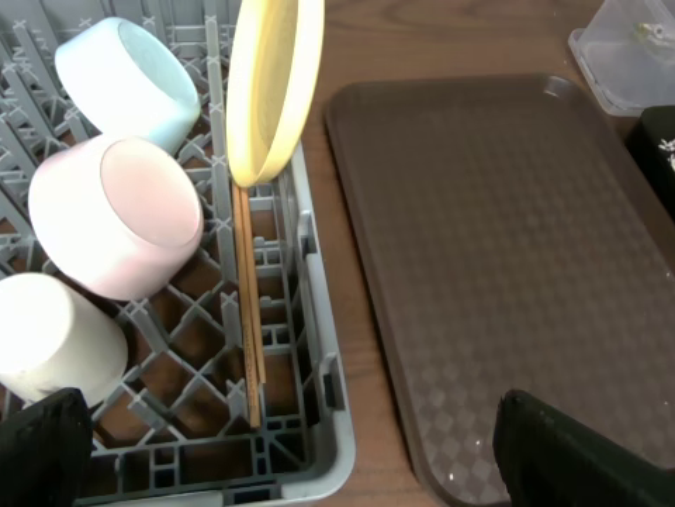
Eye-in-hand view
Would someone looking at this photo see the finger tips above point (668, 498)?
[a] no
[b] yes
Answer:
[b] yes
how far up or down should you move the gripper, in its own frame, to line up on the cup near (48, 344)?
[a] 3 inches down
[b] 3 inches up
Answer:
[a] 3 inches down
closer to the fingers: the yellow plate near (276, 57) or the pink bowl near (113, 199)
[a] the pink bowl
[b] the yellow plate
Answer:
[a] the pink bowl
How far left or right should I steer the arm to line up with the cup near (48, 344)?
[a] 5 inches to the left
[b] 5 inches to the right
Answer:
[a] 5 inches to the left
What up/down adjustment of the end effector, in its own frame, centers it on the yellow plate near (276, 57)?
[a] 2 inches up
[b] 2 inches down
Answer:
[a] 2 inches up
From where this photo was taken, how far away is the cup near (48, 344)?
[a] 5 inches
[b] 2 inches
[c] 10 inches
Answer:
[c] 10 inches
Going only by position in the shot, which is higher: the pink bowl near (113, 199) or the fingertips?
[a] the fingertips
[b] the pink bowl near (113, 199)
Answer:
[b] the pink bowl near (113, 199)
